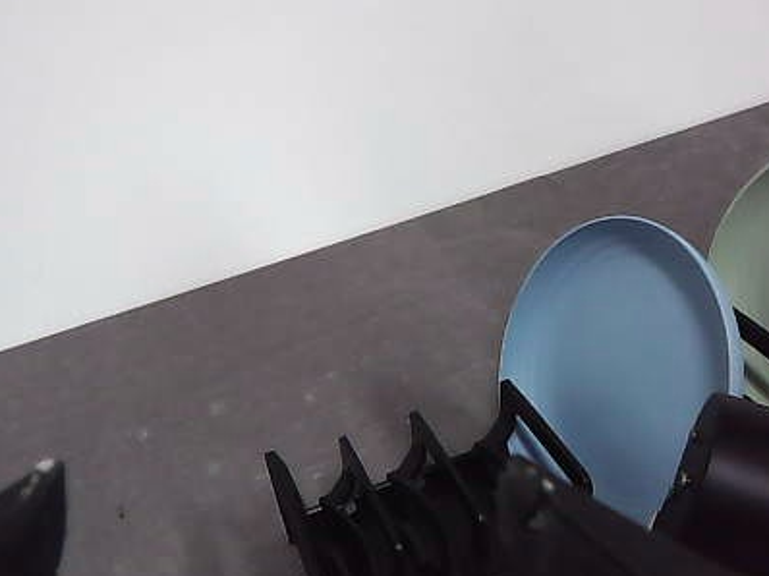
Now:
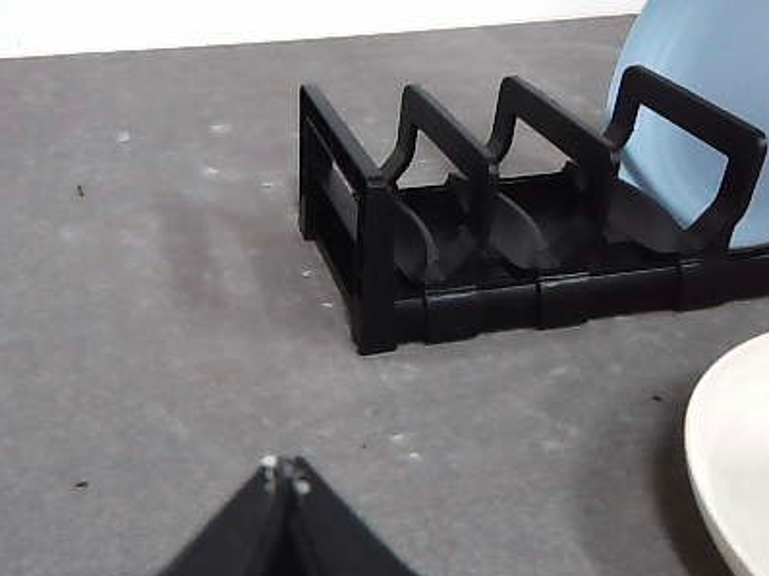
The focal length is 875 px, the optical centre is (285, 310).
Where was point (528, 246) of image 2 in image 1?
[444, 552]
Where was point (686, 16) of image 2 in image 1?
[545, 317]
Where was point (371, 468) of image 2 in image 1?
out of view
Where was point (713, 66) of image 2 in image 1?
[570, 360]
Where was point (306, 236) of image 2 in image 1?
[290, 540]
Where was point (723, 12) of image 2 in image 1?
[570, 318]
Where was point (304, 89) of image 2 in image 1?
[266, 455]
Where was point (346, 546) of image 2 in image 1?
on the gripper
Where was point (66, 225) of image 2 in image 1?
[116, 557]
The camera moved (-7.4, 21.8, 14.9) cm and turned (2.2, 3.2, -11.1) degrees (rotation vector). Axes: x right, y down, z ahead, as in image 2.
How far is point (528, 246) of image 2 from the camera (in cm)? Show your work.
Same point in image 1: (444, 552)
Lens distortion: small
Without the rotation = (444, 552) rotated by (-2.2, -3.2, 11.1) degrees = (343, 608)
Shift in y = 608 - 246 = 362 px
Pixels from centre = 608 - 310 = 298 px
Depth = (focal length * move down - pixels from centre * move ahead) / shift = (875 * 21.8 - 298 * 14.9) / 362 = (19075 - 4440.2) / 362 = 14634.8 / 362 = 40.4 cm
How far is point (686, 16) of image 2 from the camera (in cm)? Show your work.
Same point in image 1: (545, 317)
Lens distortion: small
Without the rotation = (545, 317) rotated by (-2.2, -3.2, 11.1) degrees = (484, 395)
Shift in y = 395 - 16 = 379 px
Pixels from centre = 395 - 310 = 85 px
Depth = (focal length * move down - pixels from centre * move ahead) / shift = (875 * 21.8 - 85 * 14.9) / 379 = (19075 - 1266.5) / 379 = 17808.5 / 379 = 47.0 cm
